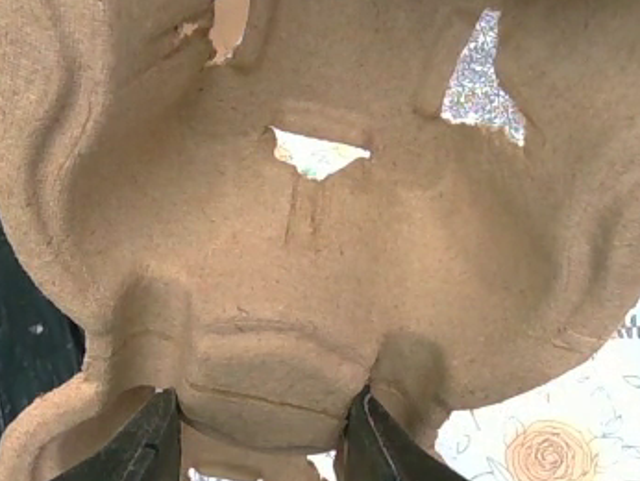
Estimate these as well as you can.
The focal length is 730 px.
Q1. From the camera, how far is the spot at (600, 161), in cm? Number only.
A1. 10.9

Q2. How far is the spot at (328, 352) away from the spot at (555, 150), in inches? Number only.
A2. 2.0

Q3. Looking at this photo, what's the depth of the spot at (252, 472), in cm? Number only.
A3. 15.3

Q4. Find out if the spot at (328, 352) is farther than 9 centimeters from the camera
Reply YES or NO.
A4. YES.

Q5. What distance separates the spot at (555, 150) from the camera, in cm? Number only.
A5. 11.7

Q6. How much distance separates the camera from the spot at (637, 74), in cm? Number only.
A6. 10.5

